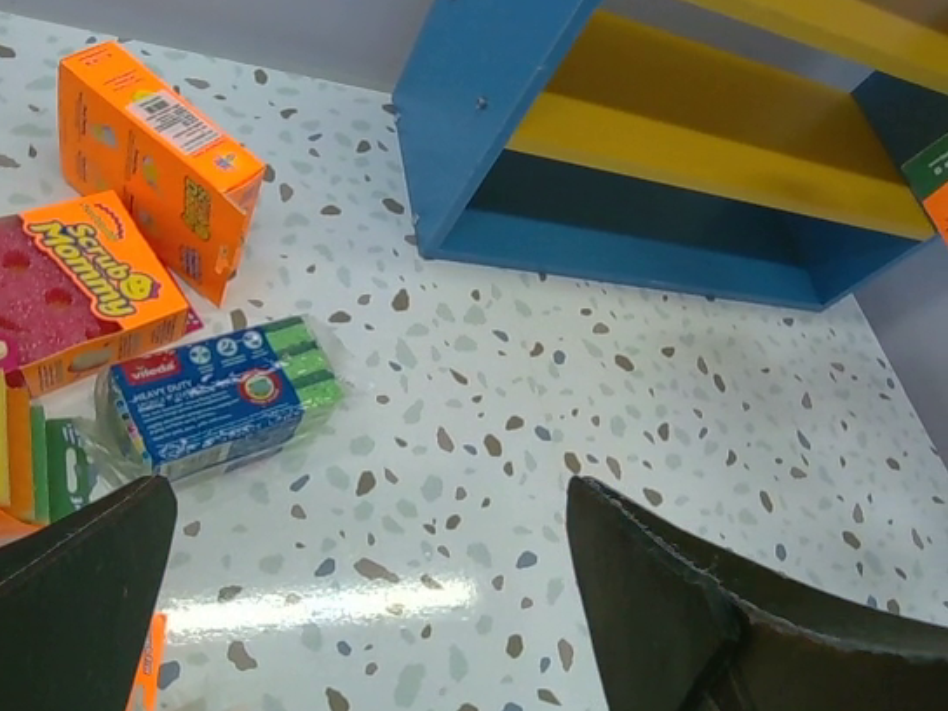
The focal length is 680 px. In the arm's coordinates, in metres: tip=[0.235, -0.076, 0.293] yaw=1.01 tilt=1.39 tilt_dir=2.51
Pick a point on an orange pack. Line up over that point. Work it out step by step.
Orange pack: pixel (136, 140)
Going straight down, the gripper lands at: (208, 664)
Gap right in the image ~ -0.094 m
Gap up in the image ~ 0.283 m
Image right, in the arm's axes = (cos(yaw), sin(yaw)) = (cos(1.01), sin(1.01)) = (0.532, 0.847)
Image up, in the arm's axes = (-sin(yaw), cos(yaw)) = (-0.847, 0.532)
Move = gap right * image right + gap up * image up = -0.094 * (0.532, 0.847) + 0.283 * (-0.847, 0.532) = (-0.290, 0.071) m
Target = tip + move = (0.235, -0.076) + (-0.290, 0.071) = (-0.055, -0.005) m
Length of the move = sqrt((-0.290)**2 + 0.071**2) = 0.299 m
Already lined up (within 0.02 m)? 0.299 >= 0.02, so no
